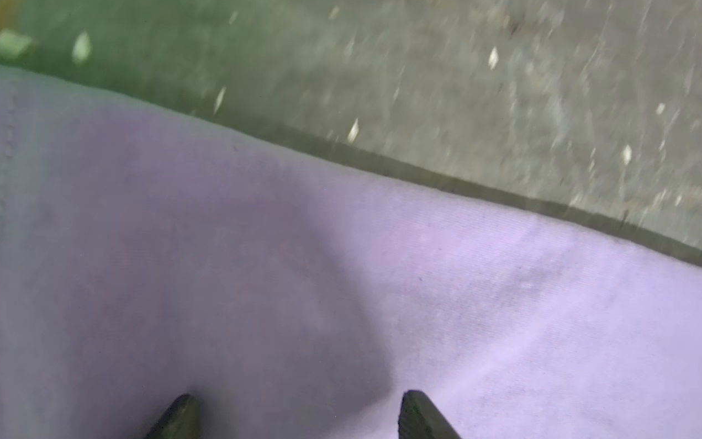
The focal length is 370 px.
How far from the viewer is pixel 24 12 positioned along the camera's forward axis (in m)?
0.072

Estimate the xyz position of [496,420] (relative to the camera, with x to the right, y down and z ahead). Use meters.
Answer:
(0.046, 0.061, 0.129)

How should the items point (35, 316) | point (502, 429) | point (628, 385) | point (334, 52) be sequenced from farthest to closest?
1. point (628, 385)
2. point (502, 429)
3. point (334, 52)
4. point (35, 316)

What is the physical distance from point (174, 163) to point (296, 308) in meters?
0.049

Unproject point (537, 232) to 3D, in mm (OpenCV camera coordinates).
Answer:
(62, 4, 137)

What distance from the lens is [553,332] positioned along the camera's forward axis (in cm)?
13.8

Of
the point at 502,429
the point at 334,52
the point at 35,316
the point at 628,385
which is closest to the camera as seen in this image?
the point at 35,316

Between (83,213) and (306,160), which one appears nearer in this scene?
(83,213)

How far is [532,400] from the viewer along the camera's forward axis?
5.31 inches

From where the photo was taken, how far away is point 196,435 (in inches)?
3.61

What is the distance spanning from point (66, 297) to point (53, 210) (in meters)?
0.019

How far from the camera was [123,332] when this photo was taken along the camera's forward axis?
84 millimetres

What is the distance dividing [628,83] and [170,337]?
186 mm

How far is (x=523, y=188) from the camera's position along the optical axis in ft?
0.452

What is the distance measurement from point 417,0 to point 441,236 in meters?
0.069

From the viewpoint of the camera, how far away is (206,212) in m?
0.091

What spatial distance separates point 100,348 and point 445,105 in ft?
0.382

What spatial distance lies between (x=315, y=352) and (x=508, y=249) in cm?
7.1

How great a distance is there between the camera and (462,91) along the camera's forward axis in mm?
125

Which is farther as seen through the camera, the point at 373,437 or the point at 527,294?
the point at 527,294

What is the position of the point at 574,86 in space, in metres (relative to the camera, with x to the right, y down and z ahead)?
(0.080, -0.045, 0.148)

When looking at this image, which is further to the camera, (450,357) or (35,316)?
(450,357)

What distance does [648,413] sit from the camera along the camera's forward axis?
159 mm
